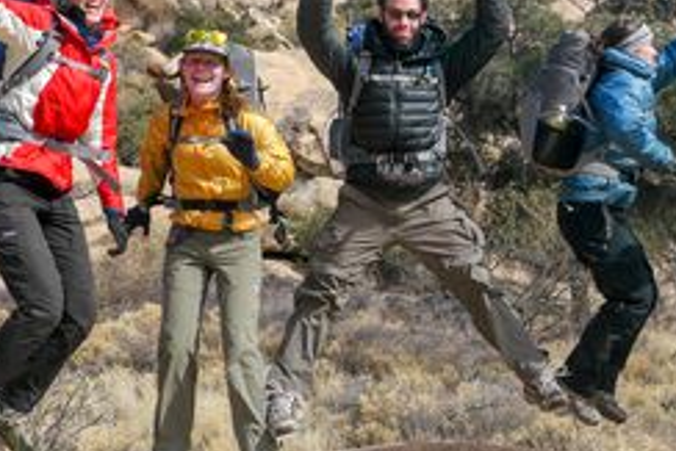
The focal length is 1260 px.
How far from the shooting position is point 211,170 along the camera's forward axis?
5150 mm

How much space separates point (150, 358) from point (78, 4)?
7471 mm

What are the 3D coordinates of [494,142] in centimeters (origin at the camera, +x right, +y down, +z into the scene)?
(223, -118, 1779)

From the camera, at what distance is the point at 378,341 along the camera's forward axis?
12.6 m

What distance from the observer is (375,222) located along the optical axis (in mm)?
5319

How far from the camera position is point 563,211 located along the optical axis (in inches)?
216

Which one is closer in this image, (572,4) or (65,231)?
(65,231)

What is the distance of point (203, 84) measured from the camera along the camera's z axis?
16.9 feet

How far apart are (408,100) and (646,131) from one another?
1.03 m

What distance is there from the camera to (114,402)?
408 inches

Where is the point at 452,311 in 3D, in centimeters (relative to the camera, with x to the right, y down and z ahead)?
(125, 92, 1361)

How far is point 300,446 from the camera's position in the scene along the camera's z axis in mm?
9515

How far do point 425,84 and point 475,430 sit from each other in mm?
5257

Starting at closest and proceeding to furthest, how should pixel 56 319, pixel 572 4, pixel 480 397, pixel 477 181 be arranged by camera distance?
pixel 56 319 < pixel 480 397 < pixel 477 181 < pixel 572 4

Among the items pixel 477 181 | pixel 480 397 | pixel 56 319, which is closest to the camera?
pixel 56 319

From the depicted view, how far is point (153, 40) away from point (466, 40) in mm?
22973

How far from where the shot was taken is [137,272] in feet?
48.3

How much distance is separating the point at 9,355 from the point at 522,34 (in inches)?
660

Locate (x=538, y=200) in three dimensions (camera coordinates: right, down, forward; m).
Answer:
(2.48, -0.31, 15.46)

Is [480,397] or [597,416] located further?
[480,397]

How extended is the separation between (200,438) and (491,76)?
30.8ft

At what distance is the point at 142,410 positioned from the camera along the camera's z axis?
34.1 feet

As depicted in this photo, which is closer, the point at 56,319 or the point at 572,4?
the point at 56,319
